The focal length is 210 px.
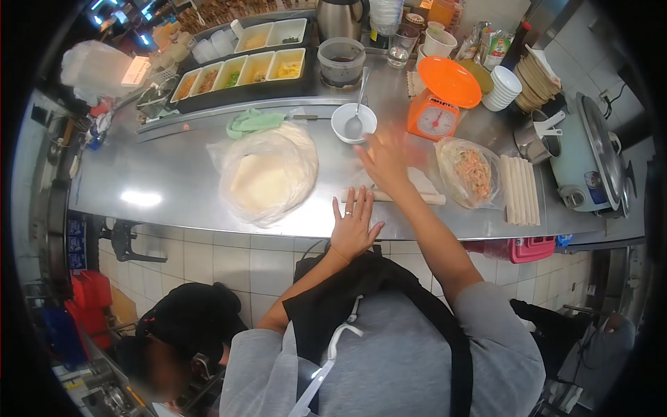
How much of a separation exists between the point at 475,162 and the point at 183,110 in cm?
91.2

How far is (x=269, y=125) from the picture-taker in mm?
506

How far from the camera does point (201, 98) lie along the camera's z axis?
1.633 ft

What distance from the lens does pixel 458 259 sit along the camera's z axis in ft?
0.981

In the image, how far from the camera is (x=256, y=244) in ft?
4.372

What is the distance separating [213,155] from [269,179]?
173mm

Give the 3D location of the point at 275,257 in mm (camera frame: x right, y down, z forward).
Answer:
(-398, 317, 1328)

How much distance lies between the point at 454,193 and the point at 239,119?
586mm

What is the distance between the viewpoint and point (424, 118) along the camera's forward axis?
459mm

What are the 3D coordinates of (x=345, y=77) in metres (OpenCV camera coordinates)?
(0.023, -0.345, 0.486)

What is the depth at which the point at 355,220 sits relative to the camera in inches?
17.79

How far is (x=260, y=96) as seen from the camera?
1.699 feet

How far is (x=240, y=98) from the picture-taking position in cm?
51.5

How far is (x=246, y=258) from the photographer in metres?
1.339

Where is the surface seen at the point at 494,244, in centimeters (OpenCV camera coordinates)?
(80.8, 18.4, 86.1)
